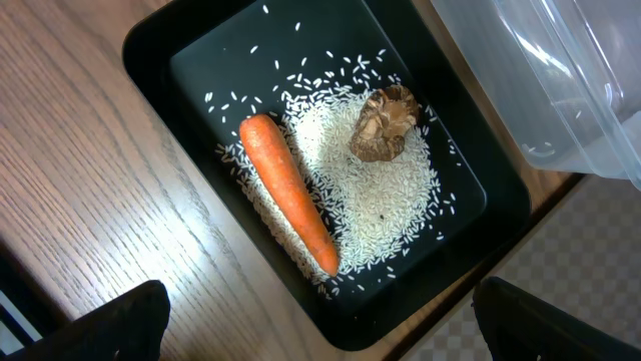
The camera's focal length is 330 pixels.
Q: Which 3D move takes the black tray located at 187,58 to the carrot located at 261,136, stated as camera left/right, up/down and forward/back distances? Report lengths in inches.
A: right 2.4 inches, down 2.5 inches and back 0.8 inches
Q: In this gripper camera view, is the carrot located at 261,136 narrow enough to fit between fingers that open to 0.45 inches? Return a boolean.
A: false
